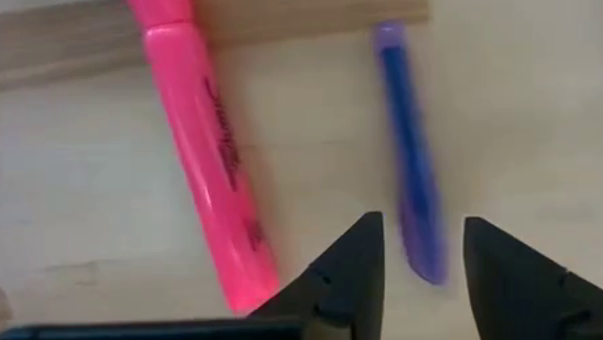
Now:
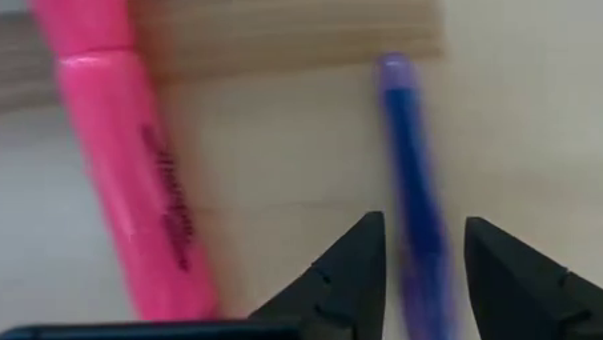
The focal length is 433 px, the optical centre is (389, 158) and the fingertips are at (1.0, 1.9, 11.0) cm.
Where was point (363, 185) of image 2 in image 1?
[368, 125]
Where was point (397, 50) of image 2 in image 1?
[393, 17]
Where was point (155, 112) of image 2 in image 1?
[211, 70]
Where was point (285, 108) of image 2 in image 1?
[307, 66]
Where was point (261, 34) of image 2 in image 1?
[287, 8]
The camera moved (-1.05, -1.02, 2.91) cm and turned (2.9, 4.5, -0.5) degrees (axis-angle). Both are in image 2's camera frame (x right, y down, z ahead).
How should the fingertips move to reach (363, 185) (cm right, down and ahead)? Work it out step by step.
In image 1: (368, 125)
Lens distortion: small
Corrected for the turn = (368, 125) rotated by (-2.9, -4.5, 0.5) degrees = (334, 147)
Parallax in y = 147 - 185 = -38 px
Pixels from centre = 147 - 158 = -11 px
Depth = (focal length * move down - pixels from centre * move ahead) / parallax = (433 * (-1.02) - (-11) * 2.91) / (-38) = (-441.66 - (-32.01)) / (-38) = -409.65 / (-38) = 10.8 cm
Right of the camera = (x - centre x) * depth / focal length = (363 - 389) * 10.8 / 433 = -0.6 cm
Down from the camera = (y - centre y) * depth / focal length = (185 - 158) * 10.8 / 433 = 0.7 cm
Offset = (right, down, depth) - fingertips = (-0.6, 0.7, 10.8) - (1.0, 1.9, 11.0) = (-1.6, -1.2, -0.2) cm
If I closed now, would that point be between the fingertips? maybe
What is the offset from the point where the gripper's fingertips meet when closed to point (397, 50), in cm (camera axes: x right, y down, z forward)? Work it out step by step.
In image 1: (393, 17)
Lens distortion: small
Corrected for the turn = (393, 17) rotated by (-2.9, -4.5, 0.5) degrees = (360, 40)
Parallax in x = 360 - 397 = -37 px
Pixels from centre = 360 - 389 = -29 px
Depth = (focal length * move right - pixels from centre * move ahead) / parallax = (433 * (-1.05) - (-29) * 2.91) / (-37) = (-454.65 - (-84.39)) / (-37) = -370.26 / (-37) = 10.0 cm
Right of the camera = (x - centre x) * depth / focal length = (397 - 389) * 10.0 / 433 = 0.2 cm
Down from the camera = (y - centre y) * depth / focal length = (50 - 158) * 10.0 / 433 = -2.5 cm
Offset = (right, down, depth) - fingertips = (0.2, -2.5, 10.0) - (1.0, 1.9, 11.0) = (-0.8, -4.4, -1.0) cm
If I closed now, would that point be between the fingertips? no
